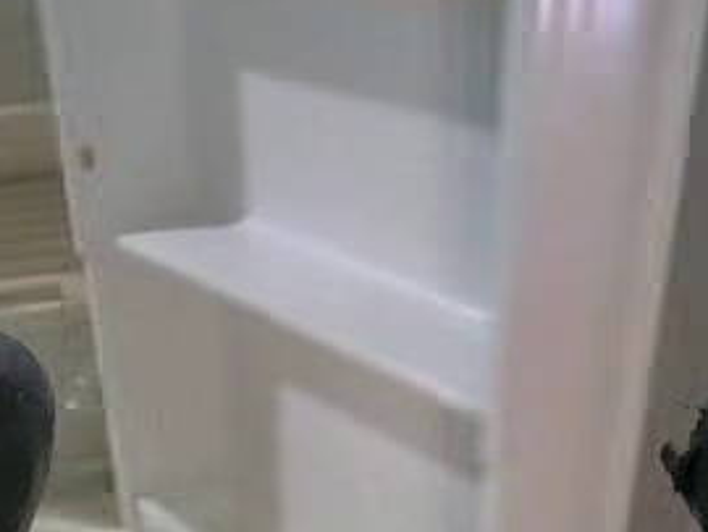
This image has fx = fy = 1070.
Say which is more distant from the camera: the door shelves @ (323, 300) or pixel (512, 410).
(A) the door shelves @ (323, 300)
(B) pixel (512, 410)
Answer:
(A) the door shelves @ (323, 300)
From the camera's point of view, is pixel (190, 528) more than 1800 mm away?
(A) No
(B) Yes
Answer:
(A) No
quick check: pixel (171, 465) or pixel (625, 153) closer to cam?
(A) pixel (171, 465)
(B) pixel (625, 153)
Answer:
(B) pixel (625, 153)
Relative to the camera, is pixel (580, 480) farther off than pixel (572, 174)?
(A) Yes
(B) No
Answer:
(A) Yes
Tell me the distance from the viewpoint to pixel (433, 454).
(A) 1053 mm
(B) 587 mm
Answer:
(B) 587 mm
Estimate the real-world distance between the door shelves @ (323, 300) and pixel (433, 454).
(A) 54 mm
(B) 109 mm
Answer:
(B) 109 mm
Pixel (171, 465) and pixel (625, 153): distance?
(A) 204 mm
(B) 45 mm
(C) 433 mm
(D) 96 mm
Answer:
(C) 433 mm
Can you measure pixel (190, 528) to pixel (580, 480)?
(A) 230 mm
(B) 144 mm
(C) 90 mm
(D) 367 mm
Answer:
(D) 367 mm
